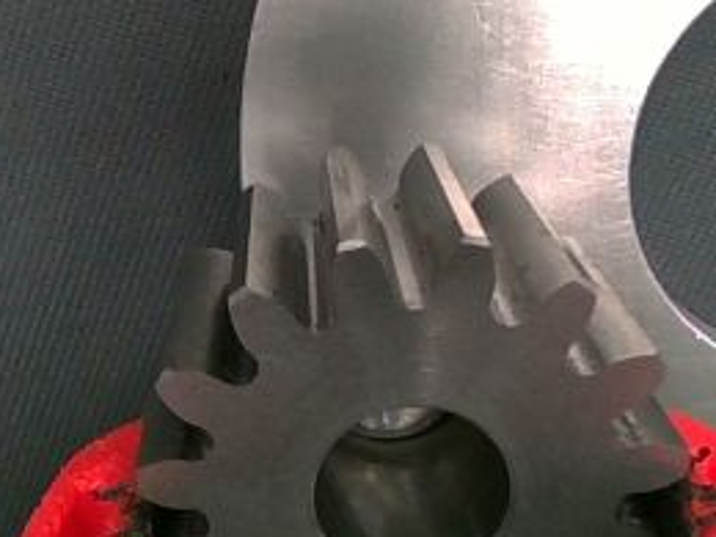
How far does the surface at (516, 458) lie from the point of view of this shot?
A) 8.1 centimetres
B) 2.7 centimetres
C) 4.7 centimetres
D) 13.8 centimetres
A)
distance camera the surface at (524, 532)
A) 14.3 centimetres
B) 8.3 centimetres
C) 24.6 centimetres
B)
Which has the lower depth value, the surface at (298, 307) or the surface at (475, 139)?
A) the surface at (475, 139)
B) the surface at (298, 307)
B)
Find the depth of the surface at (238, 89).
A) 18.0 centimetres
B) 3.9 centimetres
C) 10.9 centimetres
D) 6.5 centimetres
C)
